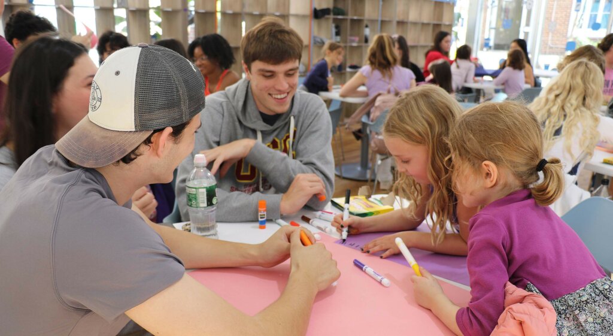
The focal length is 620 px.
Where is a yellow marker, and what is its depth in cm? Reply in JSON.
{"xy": [407, 256], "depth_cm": 134.4}
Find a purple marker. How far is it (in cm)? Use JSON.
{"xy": [372, 273], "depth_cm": 131.9}
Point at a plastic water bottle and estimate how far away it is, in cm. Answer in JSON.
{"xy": [202, 199], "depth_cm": 146.6}
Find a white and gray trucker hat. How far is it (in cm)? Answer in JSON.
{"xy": [133, 103], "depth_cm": 100.2}
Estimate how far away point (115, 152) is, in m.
1.02
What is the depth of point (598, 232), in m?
1.59
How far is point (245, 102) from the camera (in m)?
1.84
